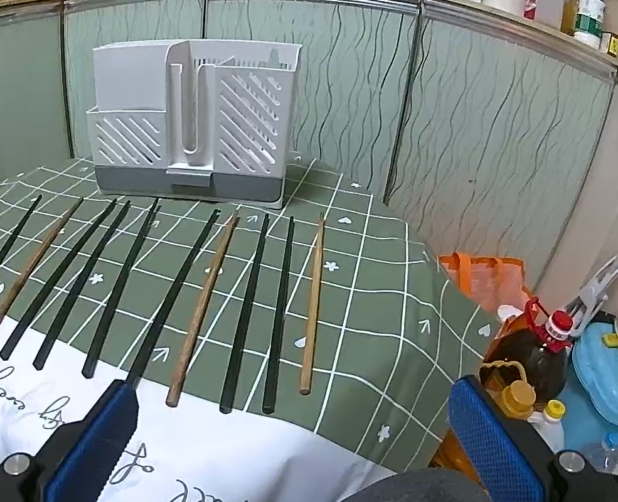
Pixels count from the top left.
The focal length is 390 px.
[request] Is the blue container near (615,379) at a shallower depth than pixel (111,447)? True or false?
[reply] False
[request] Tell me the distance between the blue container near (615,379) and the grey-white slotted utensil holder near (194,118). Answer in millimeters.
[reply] 806 mm
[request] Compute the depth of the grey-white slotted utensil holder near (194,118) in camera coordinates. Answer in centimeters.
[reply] 39.3 cm
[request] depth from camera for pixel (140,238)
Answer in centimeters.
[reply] 35.9 cm
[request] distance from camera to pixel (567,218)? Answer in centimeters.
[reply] 74.8 cm
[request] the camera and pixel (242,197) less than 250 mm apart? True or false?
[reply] False
